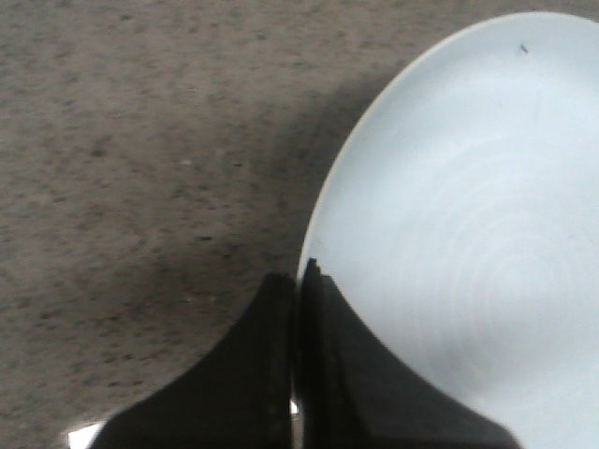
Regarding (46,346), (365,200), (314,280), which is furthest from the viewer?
(46,346)

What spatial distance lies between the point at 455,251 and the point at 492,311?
2.9 cm

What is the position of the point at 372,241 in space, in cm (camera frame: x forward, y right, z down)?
(16.3, 2.6, 1.4)

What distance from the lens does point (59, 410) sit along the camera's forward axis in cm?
18.0

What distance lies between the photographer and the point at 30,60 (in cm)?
20.3

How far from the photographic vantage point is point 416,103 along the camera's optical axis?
162 millimetres

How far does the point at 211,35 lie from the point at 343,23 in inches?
2.53

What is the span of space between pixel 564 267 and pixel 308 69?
5.49 inches

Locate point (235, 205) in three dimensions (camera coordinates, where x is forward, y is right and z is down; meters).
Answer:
(0.203, -0.029, 0.001)

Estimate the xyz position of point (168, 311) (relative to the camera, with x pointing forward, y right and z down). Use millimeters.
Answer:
(191, -54, 45)

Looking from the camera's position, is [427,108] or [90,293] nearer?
[427,108]

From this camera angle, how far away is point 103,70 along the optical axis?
0.206 metres

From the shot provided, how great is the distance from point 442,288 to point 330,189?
0.059m

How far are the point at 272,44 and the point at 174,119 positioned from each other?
0.059 m

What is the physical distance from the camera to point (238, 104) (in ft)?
0.693

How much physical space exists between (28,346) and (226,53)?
0.490ft

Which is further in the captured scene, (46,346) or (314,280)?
(46,346)

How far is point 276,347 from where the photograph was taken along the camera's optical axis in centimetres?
8.2

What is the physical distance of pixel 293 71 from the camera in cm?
21.7

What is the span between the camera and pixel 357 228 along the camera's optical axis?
16.0 cm

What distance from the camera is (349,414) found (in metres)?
0.064

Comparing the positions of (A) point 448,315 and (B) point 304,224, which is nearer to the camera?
(A) point 448,315

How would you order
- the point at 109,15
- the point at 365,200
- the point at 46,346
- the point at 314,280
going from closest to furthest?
the point at 314,280 → the point at 365,200 → the point at 46,346 → the point at 109,15
